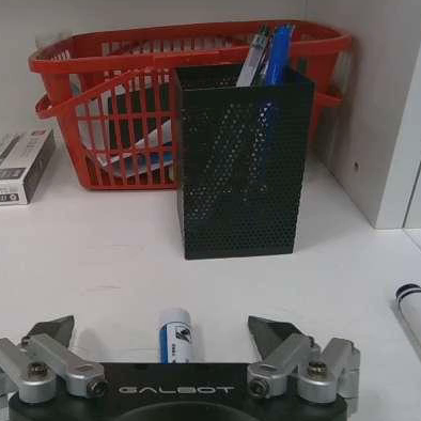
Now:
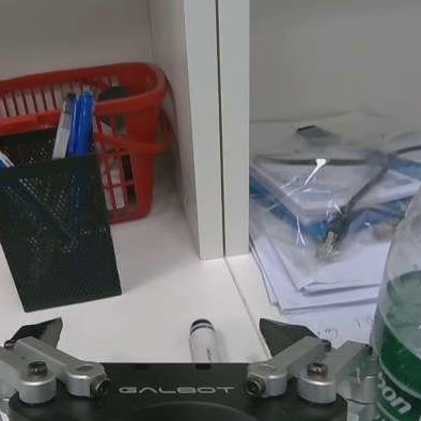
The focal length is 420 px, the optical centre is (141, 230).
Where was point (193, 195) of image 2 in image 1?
[383, 153]
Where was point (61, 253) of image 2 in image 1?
[242, 197]
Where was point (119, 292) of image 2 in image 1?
[290, 250]
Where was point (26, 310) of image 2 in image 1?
[187, 257]
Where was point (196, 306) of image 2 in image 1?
[388, 272]
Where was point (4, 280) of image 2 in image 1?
[151, 227]
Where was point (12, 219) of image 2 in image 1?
[202, 150]
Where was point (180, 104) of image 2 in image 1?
[379, 50]
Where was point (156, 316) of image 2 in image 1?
[339, 279]
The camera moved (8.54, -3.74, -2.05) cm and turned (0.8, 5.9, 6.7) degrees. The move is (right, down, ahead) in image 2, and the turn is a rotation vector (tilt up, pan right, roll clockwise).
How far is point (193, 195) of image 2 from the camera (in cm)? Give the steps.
Same point in image 1: (383, 153)
Lens distortion: small
Corrected for the turn = (383, 153) rotated by (-0.8, -5.9, -6.7) degrees = (318, 139)
Disparity in x = 318 - 193 = 125 px
Pixels from centre = 318 - 141 = 177 px
Depth = (focal length × move right - pixels from centre × move ahead) / disparity = (420 × 8.54 - 177 × (-2.05)) / 125 = (3586.8 - (-362.85)) / 125 = 3949.65 / 125 = 31.6 cm
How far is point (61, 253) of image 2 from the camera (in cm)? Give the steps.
Same point in image 1: (242, 197)
Lens distortion: small
Corrected for the turn = (242, 197) rotated by (-0.8, -5.9, -6.7) degrees = (193, 195)
Disparity in x = 193 - 61 = 132 px
Pixels from centre = 193 - 141 = 52 px
Depth = (focal length × move right - pixels from centre × move ahead) / disparity = (420 × 8.54 - 52 × (-2.05)) / 132 = (3586.8 - (-106.6)) / 132 = 3693.4 / 132 = 28.0 cm
